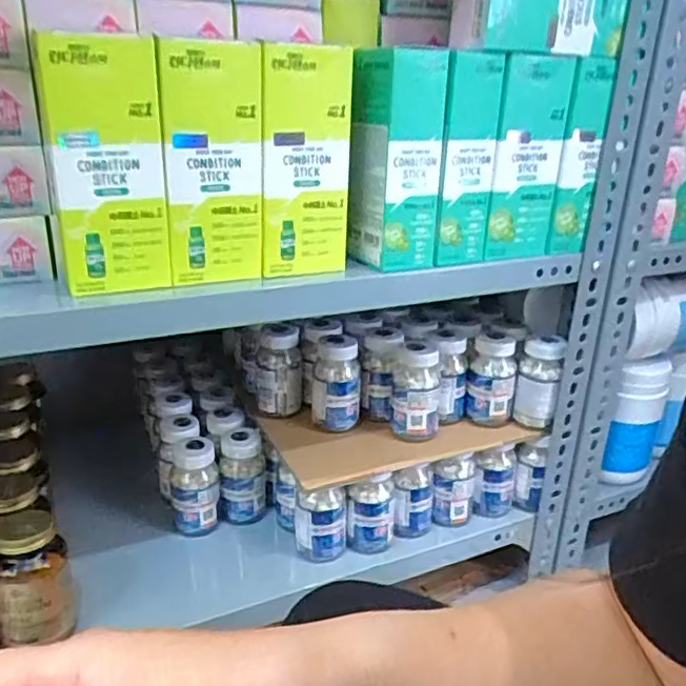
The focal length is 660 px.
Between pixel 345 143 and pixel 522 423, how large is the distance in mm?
364

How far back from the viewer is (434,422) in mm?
679

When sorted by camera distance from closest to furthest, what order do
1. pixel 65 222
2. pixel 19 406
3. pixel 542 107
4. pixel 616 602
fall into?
pixel 616 602
pixel 65 222
pixel 542 107
pixel 19 406

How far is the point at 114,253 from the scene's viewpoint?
46.3 cm

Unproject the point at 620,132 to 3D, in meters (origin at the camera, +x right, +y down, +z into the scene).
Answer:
(0.252, -0.192, 0.602)

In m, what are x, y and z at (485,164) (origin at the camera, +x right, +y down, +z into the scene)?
(0.120, -0.150, 0.556)

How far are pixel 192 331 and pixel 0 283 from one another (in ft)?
0.483

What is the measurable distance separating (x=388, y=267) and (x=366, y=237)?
33 mm

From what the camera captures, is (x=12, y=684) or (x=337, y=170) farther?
(x=337, y=170)

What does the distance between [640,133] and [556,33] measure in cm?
13.5

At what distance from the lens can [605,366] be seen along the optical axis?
27.60 inches

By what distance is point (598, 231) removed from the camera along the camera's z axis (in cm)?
63.1

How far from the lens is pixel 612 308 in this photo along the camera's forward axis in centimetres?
67.5

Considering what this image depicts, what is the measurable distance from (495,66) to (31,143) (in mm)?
355

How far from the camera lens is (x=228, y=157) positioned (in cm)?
47.3

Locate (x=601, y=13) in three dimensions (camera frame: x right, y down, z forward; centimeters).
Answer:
(21.5, -27.4, 55.0)

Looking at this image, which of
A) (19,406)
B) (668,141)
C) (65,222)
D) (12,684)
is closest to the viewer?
(12,684)

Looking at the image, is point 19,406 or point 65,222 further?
point 19,406

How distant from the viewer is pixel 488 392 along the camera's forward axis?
699mm

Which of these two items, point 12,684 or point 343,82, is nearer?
point 12,684

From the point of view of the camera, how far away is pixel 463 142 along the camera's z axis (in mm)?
537

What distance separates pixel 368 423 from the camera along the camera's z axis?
27.82 inches

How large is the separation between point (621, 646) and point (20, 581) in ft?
1.432
